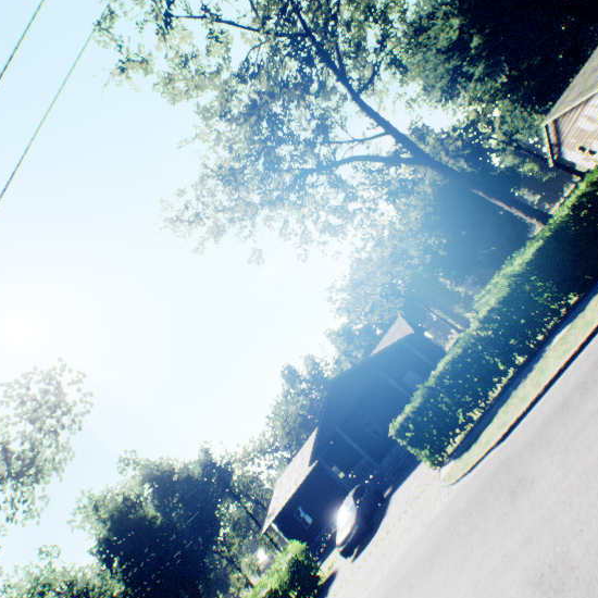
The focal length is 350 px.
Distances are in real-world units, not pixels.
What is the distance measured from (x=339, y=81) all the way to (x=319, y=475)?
94.1ft

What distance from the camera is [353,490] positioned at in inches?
777

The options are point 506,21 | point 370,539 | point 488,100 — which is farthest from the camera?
point 488,100

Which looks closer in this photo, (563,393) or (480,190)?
(563,393)

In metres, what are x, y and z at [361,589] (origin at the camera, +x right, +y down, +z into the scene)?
(2.03, 9.57, 12.07)

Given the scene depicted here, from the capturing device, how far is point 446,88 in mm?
49003

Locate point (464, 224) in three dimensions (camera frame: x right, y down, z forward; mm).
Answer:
(22561, -10330, 48213)

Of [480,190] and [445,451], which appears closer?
[445,451]

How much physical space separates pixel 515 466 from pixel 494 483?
0.74 metres

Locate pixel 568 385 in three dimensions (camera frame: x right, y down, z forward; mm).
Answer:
(6386, 2027, 8693)

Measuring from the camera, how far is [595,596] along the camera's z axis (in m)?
4.13

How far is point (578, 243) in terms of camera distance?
41.4ft

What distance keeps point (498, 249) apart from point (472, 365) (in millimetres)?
45210

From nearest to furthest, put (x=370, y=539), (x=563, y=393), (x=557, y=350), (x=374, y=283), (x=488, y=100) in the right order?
(x=563, y=393)
(x=557, y=350)
(x=370, y=539)
(x=488, y=100)
(x=374, y=283)

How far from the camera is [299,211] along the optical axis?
22.5m

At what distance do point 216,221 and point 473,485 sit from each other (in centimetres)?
1650

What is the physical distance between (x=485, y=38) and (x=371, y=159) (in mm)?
39753

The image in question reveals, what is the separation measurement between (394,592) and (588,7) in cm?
6946

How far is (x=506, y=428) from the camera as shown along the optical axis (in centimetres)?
1006

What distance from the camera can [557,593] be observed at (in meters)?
4.64

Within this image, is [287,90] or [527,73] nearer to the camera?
[287,90]

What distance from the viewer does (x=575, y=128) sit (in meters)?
28.3

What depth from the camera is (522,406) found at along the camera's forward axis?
33.3ft
